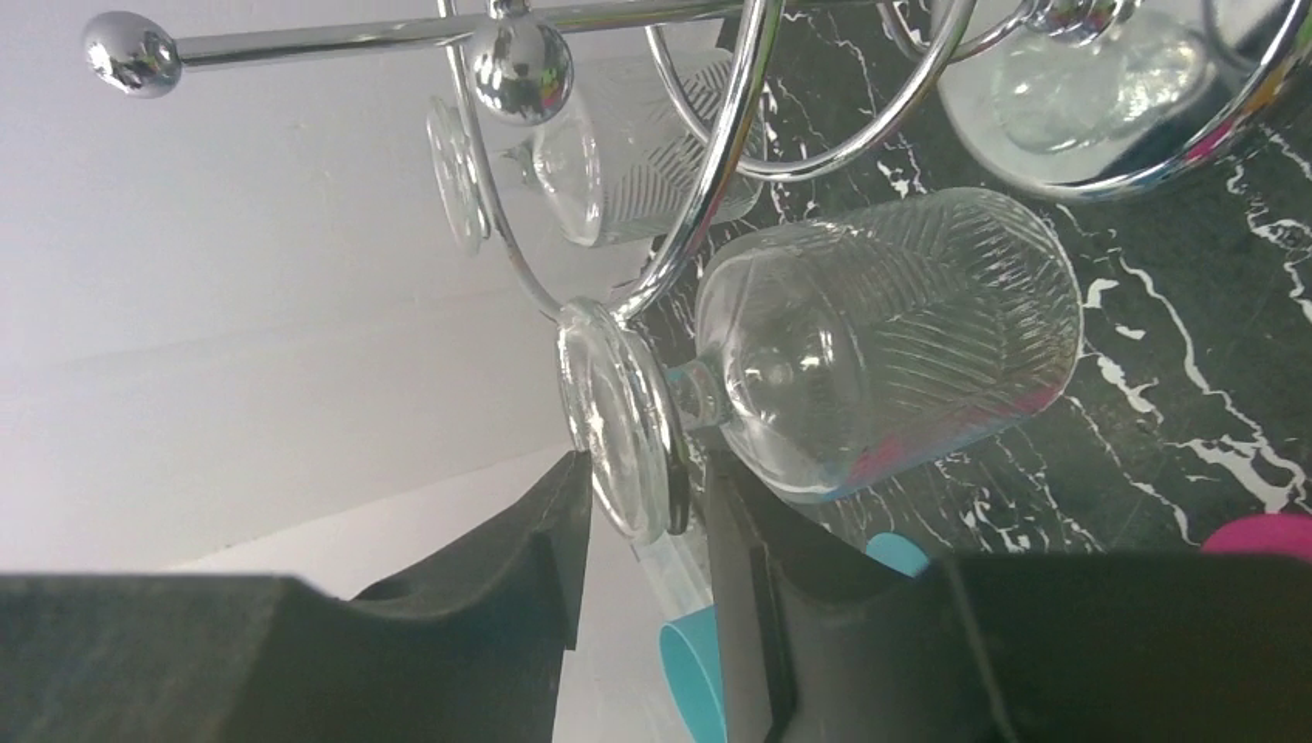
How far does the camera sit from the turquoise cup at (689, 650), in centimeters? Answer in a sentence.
I'd estimate 41.6 cm.
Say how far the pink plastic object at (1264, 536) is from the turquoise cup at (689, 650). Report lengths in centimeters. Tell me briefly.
Close to 28.9 cm.
